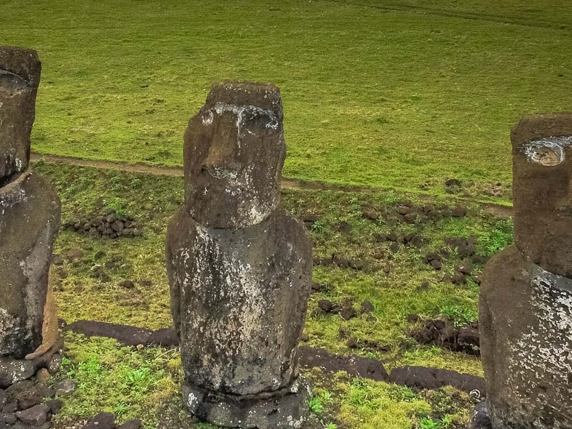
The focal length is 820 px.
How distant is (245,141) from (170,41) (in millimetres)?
13485

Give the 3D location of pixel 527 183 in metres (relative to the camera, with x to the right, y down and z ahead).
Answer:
(1.06, -0.14, 3.75)

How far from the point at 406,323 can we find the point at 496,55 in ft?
33.3

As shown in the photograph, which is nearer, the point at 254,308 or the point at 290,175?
the point at 254,308

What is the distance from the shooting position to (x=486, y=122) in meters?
12.4

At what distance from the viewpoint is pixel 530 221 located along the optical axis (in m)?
3.78

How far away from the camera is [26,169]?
4.88 metres

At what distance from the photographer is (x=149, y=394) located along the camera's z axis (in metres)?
5.01

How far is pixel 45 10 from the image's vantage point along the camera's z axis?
19217 millimetres

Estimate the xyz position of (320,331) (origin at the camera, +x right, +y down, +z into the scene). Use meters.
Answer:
(0.28, 0.97, 6.80)

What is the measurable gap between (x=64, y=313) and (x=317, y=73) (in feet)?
30.4

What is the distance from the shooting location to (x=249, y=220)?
13.7ft

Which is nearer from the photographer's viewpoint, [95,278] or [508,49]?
[95,278]

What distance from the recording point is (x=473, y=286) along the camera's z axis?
25.4 ft

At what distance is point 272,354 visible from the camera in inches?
177

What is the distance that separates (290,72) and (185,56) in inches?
89.1

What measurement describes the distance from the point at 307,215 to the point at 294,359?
4.38 m

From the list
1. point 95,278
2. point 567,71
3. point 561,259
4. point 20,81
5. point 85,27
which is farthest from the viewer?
point 85,27

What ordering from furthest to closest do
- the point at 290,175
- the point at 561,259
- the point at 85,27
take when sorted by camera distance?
1. the point at 85,27
2. the point at 290,175
3. the point at 561,259

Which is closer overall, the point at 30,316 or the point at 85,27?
the point at 30,316

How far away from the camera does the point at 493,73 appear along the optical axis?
587 inches

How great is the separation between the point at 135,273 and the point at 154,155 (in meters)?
3.06

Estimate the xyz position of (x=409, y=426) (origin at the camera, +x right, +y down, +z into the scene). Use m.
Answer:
(0.71, 1.23, 4.84)
